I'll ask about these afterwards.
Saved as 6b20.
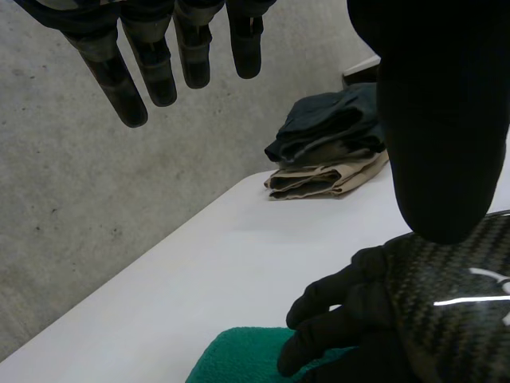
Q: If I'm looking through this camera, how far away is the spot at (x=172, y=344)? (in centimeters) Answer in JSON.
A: {"estimate_cm": 35.0}
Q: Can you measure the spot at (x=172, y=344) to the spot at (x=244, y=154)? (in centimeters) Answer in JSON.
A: {"estimate_cm": 69.1}
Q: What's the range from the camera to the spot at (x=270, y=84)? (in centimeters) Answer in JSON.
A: {"estimate_cm": 111.9}
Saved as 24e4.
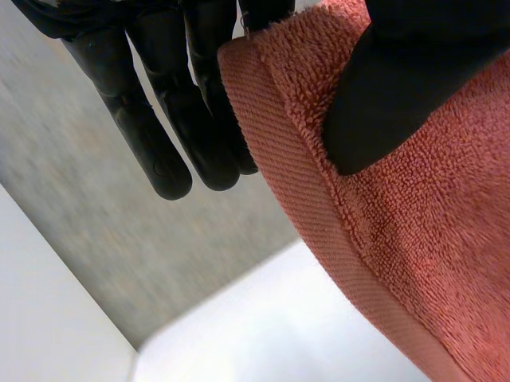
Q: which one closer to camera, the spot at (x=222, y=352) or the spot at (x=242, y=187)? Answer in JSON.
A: {"estimate": "spot at (x=222, y=352)"}
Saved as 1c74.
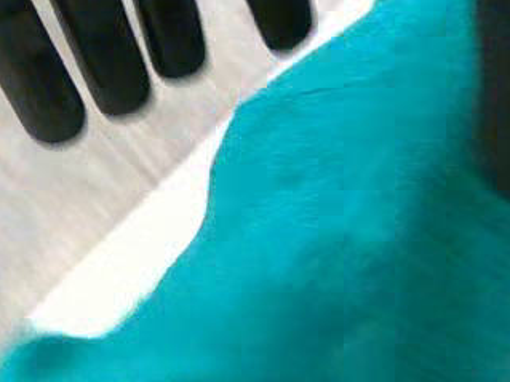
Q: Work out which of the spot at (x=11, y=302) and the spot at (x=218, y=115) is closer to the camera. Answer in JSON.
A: {"estimate": "spot at (x=11, y=302)"}
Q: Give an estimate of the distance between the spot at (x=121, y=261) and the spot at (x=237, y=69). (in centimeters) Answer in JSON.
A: {"estimate_cm": 28.9}
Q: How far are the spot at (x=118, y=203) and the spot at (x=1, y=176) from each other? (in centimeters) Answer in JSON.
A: {"estimate_cm": 12.0}
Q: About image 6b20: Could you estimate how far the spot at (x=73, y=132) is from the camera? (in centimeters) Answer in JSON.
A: {"estimate_cm": 59.2}
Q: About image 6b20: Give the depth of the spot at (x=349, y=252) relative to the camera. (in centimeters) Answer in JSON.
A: {"estimate_cm": 38.5}
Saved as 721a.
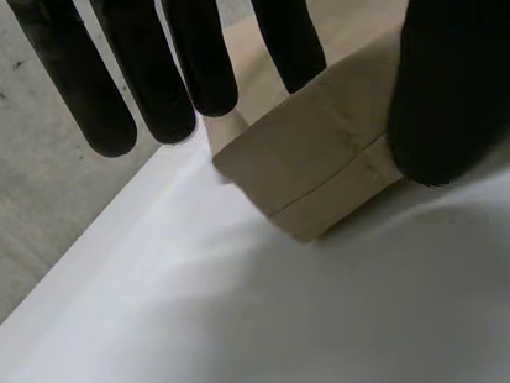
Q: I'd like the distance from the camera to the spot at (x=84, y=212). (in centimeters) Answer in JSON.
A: {"estimate_cm": 50.5}
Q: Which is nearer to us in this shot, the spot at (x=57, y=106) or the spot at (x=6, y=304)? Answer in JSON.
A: {"estimate": "spot at (x=6, y=304)"}
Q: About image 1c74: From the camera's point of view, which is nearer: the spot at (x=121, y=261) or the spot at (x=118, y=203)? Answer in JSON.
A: {"estimate": "spot at (x=121, y=261)"}
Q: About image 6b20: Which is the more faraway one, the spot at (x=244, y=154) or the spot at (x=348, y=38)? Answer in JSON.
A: {"estimate": "spot at (x=348, y=38)"}
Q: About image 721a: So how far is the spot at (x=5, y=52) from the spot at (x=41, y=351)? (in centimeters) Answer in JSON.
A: {"estimate_cm": 34.5}
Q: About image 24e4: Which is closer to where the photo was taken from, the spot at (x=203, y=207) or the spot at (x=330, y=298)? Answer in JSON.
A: {"estimate": "spot at (x=330, y=298)"}
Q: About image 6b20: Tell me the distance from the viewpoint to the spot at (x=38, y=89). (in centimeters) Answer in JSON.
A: {"estimate_cm": 55.3}
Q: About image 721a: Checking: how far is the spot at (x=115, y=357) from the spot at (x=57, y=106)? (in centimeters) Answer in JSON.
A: {"estimate_cm": 38.4}
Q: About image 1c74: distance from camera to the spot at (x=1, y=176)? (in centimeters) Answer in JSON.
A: {"estimate_cm": 60.3}
